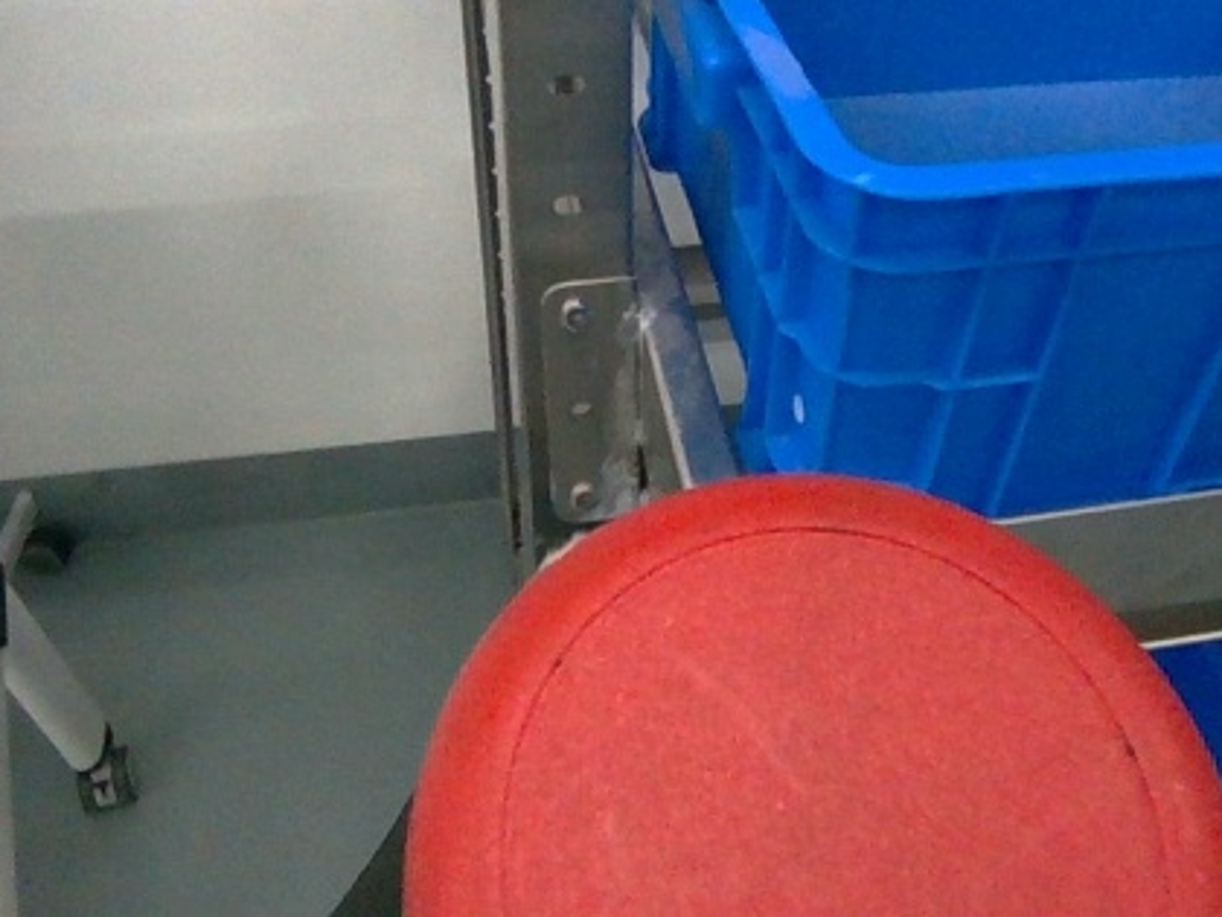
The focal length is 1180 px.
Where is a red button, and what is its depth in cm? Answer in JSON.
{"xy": [836, 781], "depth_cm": 6.5}
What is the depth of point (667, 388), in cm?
47.1
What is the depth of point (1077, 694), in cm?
6.8
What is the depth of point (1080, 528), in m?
0.415
